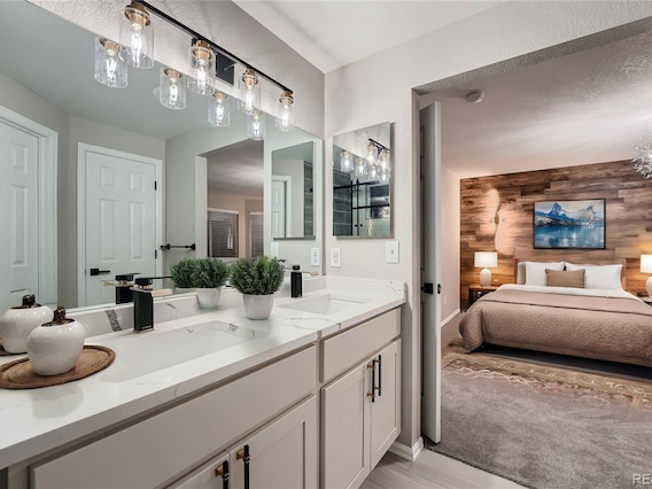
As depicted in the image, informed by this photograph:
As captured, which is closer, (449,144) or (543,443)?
(543,443)

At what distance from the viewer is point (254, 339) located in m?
1.13

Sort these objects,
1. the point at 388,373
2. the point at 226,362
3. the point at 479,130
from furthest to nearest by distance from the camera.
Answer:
the point at 479,130, the point at 388,373, the point at 226,362

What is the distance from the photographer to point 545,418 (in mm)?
2218

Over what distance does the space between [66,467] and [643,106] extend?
411 cm

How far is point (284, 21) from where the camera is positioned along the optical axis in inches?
68.8

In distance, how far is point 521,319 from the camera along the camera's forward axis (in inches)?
133

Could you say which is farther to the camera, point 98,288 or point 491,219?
point 491,219

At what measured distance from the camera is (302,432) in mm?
1140

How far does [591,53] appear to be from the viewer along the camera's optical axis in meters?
1.97

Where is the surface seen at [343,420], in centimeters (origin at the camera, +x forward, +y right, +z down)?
(136, 8, 74)

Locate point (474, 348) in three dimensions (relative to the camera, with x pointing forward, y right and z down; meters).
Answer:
(3.53, 1.65, 1.15)

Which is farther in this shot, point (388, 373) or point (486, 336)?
point (486, 336)

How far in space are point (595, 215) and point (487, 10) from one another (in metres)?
4.33

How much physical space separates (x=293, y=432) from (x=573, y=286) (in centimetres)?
472

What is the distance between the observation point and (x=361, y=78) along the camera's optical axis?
6.81 feet

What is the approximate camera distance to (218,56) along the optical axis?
158cm

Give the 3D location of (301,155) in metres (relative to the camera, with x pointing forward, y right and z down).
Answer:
(2.16, -0.16, -0.59)

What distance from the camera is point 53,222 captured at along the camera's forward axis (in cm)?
114

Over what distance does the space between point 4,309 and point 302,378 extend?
948mm

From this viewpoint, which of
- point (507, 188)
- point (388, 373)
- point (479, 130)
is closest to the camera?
point (388, 373)

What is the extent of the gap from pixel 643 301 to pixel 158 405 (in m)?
5.28

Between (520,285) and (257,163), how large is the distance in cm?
450
